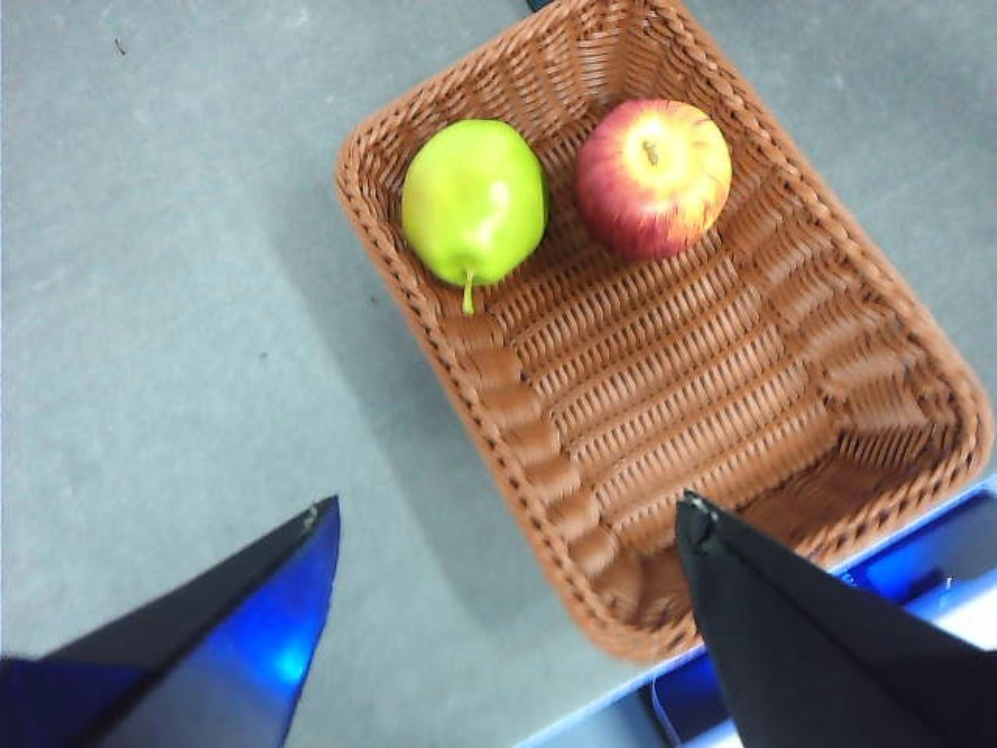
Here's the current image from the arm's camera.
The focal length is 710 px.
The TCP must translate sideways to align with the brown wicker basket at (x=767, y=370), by 5.2 in to the right.
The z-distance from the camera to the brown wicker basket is 14.3 in.
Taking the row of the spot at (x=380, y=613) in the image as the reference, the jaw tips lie above it.
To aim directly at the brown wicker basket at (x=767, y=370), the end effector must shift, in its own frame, down.
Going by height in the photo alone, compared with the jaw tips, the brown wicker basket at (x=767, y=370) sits higher.
